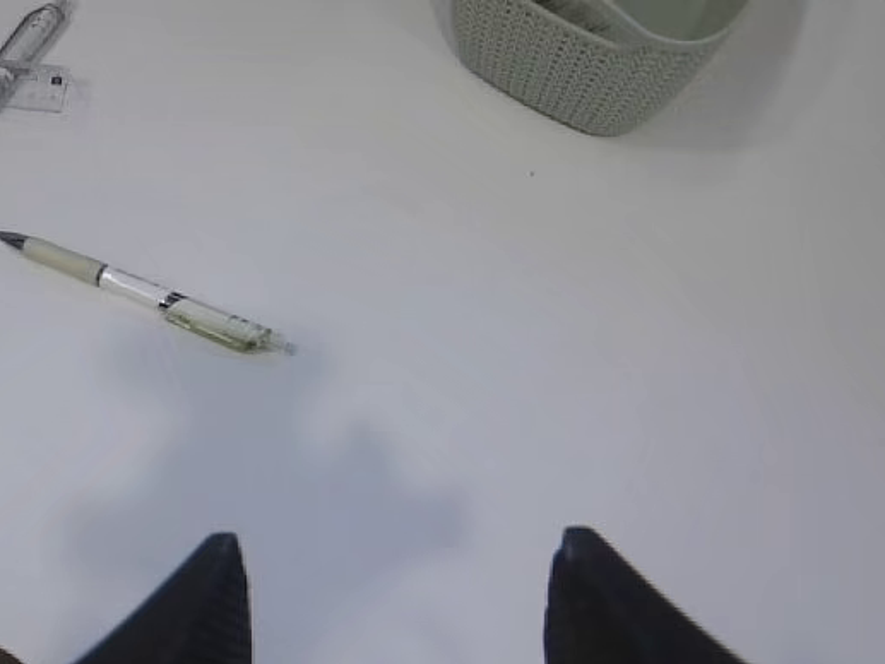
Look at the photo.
Cam view up-or-down from the tool axis for the basket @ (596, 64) - up
